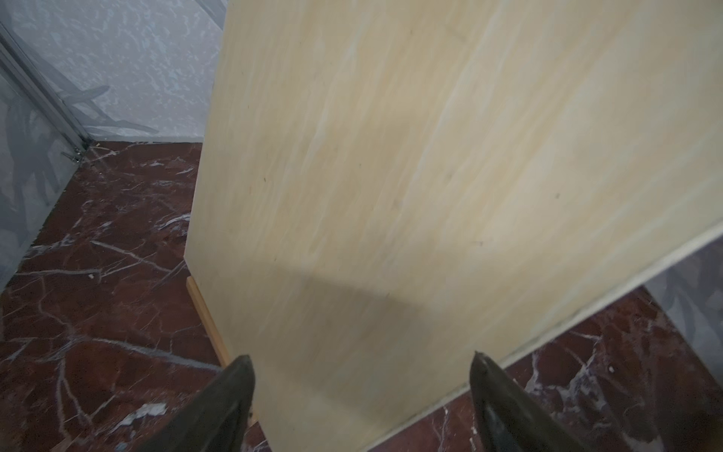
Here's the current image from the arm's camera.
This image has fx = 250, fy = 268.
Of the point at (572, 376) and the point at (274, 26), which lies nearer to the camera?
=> the point at (274, 26)
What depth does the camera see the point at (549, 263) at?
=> 9.5 cm
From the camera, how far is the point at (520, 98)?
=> 9.2 cm
